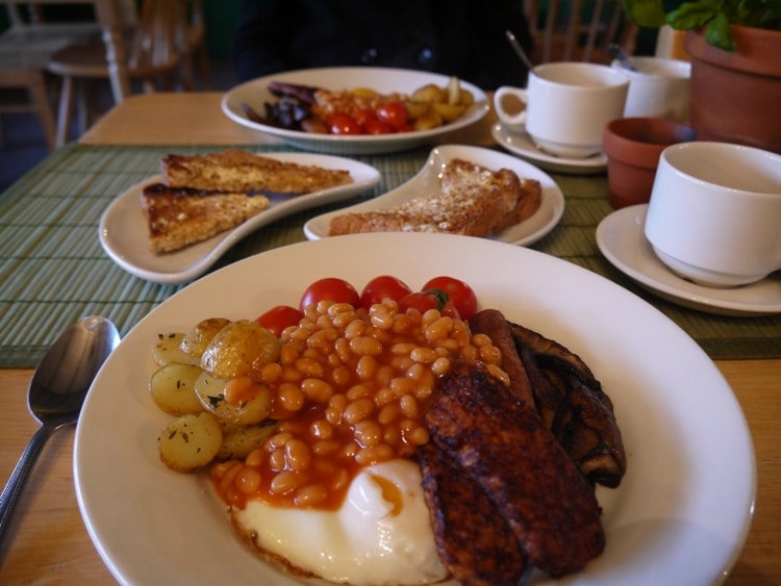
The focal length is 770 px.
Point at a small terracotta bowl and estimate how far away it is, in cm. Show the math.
Location: (638, 155)
Endpoints: (610, 204), (662, 118)
Apparent span = √((662 − 610)² + (204 − 118)²) = 100 px
Physical span ≈ 8.1 cm
Distance from the camera = focal length × physical span ÷ apparent span = 770 × 8.1 ÷ 100 = 62.4 cm
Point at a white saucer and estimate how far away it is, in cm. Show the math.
Location: (544, 157)
Endpoints: (492, 135), (602, 172)
Apparent span = √((602 − 492)² + (172 − 135)²) = 116 px
Physical span ≈ 10.6 cm
Distance from the camera = focal length × physical span ÷ apparent span = 770 × 10.6 ÷ 116 = 70.4 cm
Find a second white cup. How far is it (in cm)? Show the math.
Location: (565, 106)
Endpoints: (499, 119), (626, 95)
Apparent span = √((626 − 499)² + (119 − 95)²) = 129 px
Physical span ≈ 11.4 cm
Distance from the camera = focal length × physical span ÷ apparent span = 770 × 11.4 ÷ 129 = 68.0 cm
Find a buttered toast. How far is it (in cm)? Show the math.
Location: (454, 205)
Endpoints: (329, 228), (539, 188)
Apparent span = √((539 − 329)² + (228 − 188)²) = 214 px
Physical span ≈ 16.4 cm
Distance from the camera = focal length × physical span ÷ apparent span = 770 × 16.4 ÷ 214 = 59.0 cm
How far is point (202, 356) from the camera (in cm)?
43.8
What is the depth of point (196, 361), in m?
0.444
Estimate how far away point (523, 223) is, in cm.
62.1
